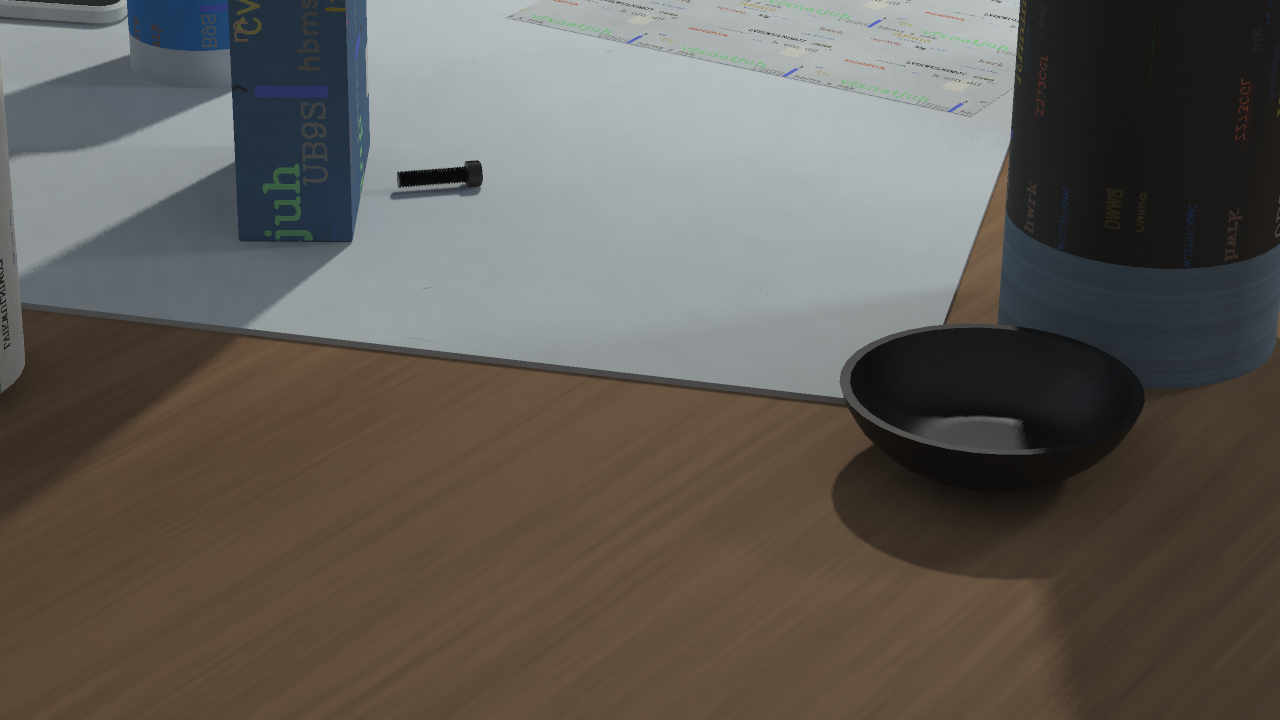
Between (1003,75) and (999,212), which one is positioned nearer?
(999,212)

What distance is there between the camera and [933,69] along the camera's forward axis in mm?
1170

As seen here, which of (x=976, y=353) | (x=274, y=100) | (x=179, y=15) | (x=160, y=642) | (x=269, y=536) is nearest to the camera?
(x=160, y=642)

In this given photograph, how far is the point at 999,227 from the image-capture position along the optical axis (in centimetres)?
103.0

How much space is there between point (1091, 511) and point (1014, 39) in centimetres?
40.3

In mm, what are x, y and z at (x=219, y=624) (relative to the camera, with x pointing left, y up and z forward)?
(110, -69, 777)

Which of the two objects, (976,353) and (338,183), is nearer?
(976,353)

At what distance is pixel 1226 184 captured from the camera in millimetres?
889

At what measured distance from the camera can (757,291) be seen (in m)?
0.972

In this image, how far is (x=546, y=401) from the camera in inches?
35.46

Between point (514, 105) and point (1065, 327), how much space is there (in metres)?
0.289

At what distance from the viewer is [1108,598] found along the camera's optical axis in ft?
2.612

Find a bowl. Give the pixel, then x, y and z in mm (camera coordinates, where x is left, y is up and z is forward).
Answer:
(991, 404), at (-105, -13, 890)

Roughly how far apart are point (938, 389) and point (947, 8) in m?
0.382

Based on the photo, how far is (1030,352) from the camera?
0.893 metres

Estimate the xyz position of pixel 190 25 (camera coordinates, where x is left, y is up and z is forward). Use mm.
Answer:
(170, 127, 1129)

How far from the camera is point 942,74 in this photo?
1.165 metres
